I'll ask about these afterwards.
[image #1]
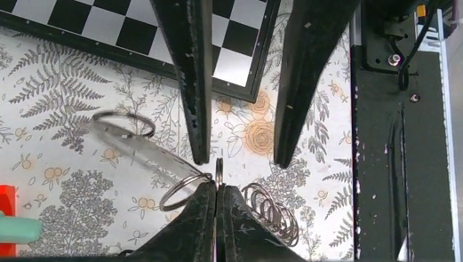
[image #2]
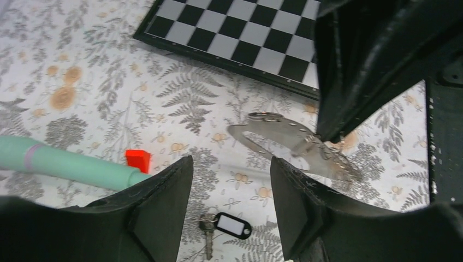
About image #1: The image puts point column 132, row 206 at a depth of 38.3 centimetres.
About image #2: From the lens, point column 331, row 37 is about 14.0 centimetres away.
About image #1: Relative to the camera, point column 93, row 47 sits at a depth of 39.4 centimetres.
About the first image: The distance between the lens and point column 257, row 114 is 43.3 centimetres.
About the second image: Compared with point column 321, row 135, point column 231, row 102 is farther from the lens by 18.2 centimetres.
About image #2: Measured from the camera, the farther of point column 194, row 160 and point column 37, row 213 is point column 194, row 160.
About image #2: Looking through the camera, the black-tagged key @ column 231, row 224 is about 28.5 centimetres away.
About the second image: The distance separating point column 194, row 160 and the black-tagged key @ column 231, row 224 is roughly 9.6 centimetres.
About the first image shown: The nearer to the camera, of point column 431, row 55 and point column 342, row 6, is point column 342, row 6.
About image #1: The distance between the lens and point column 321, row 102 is 45.2 centimetres.
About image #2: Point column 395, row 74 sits 11.0 centimetres from the camera.
